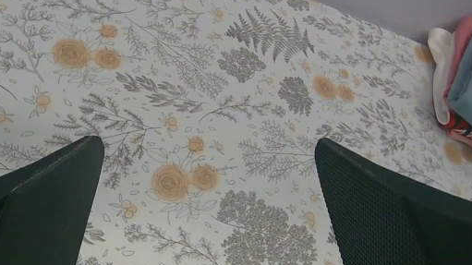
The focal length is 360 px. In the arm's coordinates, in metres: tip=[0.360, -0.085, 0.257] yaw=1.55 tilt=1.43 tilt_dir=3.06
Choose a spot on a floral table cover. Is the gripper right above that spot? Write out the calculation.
Floral table cover: at (72, 25)
Going straight down, the gripper lands at: (102, 240)
Gap right in the picture: about -0.074 m
Gap up in the picture: about 0.232 m
Picture right, in the arm's axes = (cos(yaw), sin(yaw)) = (cos(1.55), sin(1.55)) = (0.021, 1.000)
Picture up, in the arm's axes = (-sin(yaw), cos(yaw)) = (-1.000, 0.021)
Move = gap right * picture right + gap up * picture up = -0.074 * (0.021, 1.000) + 0.232 * (-1.000, 0.021) = (-0.234, -0.069) m
New position = tip + move = (0.360, -0.085) + (-0.234, -0.069) = (0.126, -0.154) m
Length of the move = sqrt((-0.234)^2 + (-0.069)^2) = 0.244 m
Lined up (within 0.02 m)? 0.244 >= 0.02, so no
